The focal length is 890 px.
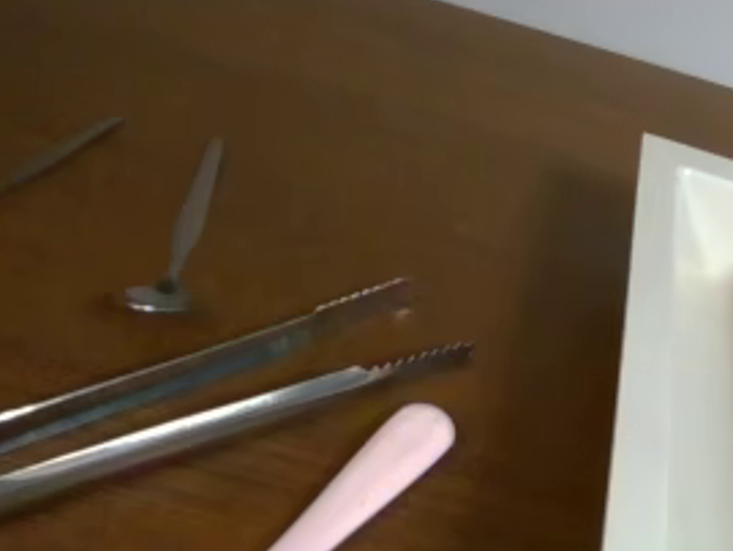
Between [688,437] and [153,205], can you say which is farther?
[153,205]

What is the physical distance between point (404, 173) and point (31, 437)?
0.21 meters

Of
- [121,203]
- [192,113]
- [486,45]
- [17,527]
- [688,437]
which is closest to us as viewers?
[17,527]

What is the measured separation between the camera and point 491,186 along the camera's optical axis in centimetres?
43.5

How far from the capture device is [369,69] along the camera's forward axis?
1.668 ft

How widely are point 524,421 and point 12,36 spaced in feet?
1.06

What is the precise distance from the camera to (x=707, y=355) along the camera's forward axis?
356 millimetres

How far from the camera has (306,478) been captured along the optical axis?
288 mm

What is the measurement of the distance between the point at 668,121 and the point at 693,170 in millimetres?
156

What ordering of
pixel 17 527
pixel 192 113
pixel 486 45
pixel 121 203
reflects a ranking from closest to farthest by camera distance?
1. pixel 17 527
2. pixel 121 203
3. pixel 192 113
4. pixel 486 45

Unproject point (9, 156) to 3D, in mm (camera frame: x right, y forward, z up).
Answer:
(-143, 402, 48)

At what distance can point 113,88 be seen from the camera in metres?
0.45

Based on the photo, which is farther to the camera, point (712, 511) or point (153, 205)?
point (153, 205)

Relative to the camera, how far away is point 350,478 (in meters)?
0.28

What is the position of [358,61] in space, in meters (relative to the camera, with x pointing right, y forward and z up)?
(-0.002, 0.515, 0.120)

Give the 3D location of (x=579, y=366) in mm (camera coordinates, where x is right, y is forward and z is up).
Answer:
(84, 343, -36)

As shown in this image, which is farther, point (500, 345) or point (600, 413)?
point (500, 345)

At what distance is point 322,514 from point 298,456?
2.7cm

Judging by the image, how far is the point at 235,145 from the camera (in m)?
0.43

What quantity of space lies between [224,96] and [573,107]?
0.641 feet

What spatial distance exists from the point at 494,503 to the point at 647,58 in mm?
396

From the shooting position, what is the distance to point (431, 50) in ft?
1.77

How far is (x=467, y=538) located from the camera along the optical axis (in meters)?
0.28
